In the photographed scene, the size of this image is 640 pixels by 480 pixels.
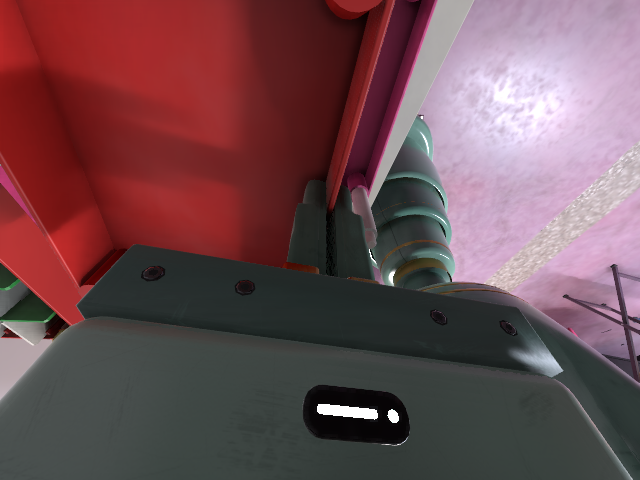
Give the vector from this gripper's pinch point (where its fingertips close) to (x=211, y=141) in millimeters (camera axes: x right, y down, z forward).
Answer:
(-63, -28, -13)

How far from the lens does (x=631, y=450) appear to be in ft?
0.69

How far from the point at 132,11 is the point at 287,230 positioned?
127 millimetres

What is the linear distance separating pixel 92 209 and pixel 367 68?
18.5 cm

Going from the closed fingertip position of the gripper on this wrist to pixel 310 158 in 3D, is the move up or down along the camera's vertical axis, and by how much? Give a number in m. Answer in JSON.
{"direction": "up", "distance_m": 0.021}

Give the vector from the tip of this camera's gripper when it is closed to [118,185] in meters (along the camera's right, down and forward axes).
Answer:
(-0.129, -0.008, 0.005)

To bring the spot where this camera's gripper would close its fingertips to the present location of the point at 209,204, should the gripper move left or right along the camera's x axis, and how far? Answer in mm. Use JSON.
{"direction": "left", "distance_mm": 76}

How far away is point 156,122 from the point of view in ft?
0.43

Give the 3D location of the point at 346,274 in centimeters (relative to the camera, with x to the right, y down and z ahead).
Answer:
(1.0, 1.2, 8.9)

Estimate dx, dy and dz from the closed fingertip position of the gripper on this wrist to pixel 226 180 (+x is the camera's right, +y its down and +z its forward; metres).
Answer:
(-0.061, -0.010, 0.002)

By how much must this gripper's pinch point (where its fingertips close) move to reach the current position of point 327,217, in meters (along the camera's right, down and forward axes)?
(0.000, 0.015, -0.026)

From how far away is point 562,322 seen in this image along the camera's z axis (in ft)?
6.76

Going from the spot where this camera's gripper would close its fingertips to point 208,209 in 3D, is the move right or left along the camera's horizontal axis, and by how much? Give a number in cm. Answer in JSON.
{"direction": "left", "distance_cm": 7.8}

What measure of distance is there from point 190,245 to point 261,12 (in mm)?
147

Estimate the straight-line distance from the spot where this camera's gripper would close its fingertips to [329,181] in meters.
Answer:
0.02

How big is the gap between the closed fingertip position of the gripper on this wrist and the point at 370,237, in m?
0.09

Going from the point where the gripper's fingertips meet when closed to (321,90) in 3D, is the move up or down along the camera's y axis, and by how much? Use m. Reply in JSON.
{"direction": "up", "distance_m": 0.047}

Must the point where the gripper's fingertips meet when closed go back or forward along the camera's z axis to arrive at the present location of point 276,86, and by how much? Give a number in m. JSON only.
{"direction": "back", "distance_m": 0.030}

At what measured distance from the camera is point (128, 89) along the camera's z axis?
0.12 metres

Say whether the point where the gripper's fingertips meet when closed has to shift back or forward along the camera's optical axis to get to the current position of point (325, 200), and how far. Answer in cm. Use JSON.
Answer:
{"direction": "back", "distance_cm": 2.3}
